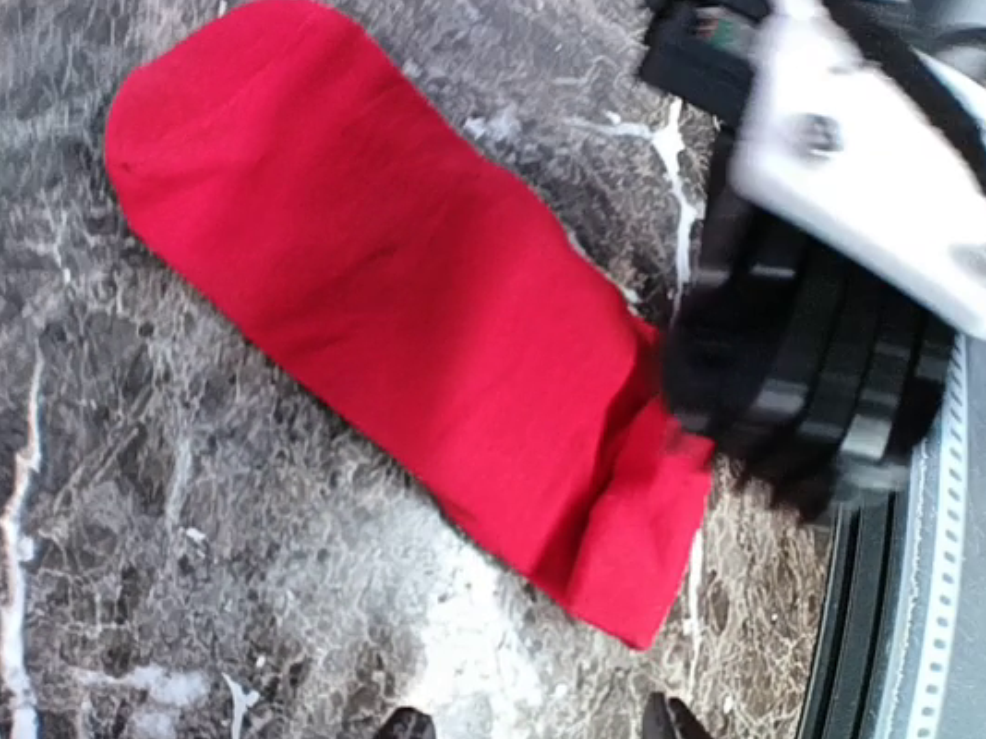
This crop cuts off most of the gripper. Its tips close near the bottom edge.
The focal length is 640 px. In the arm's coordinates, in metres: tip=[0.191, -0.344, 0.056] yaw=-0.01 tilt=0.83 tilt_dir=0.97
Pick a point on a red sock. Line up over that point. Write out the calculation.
Red sock: pixel (285, 169)
Spot straight below the gripper: (425, 675)
Error right in the image ≈ -0.040 m
Error up in the image ≈ 0.109 m
Image right, in the arm's axes = (cos(yaw), sin(yaw)) = (cos(-0.01), sin(-0.01)) = (1.000, -0.010)
Image up, in the arm's axes = (-sin(yaw), cos(yaw)) = (0.010, 1.000)
Move = error right × image right + error up × image up = -0.040 × (1.000, -0.010) + 0.109 × (0.010, 1.000) = (-0.039, 0.109) m
Goal = tip + move = (0.191, -0.344) + (-0.039, 0.109) = (0.152, -0.235) m
Distance to move = √((-0.039)² + 0.109²) = 0.116 m
Already lined up (within 0.02 m)? 0.116 ≥ 0.02, so no
